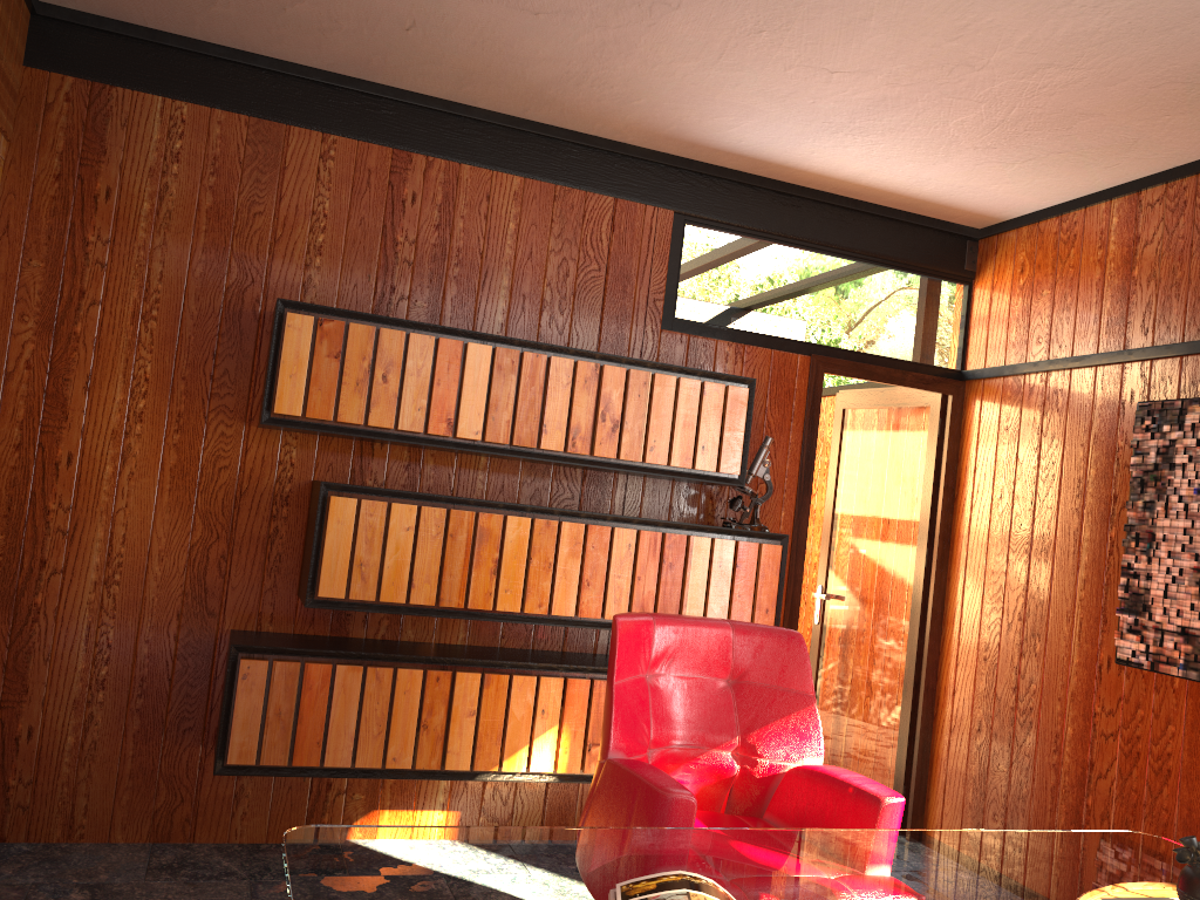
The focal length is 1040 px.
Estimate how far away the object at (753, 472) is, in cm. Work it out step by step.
Opposite edges: (766, 435), (752, 530)
Physical size ≈ 35.1 cm
Size in pixels = √((766 - 752)² + (530 - 435)²) = 96 px
Depth = focal length · physical size / size in pixels = 1040 · 35.1 / 96 = 380.2 cm
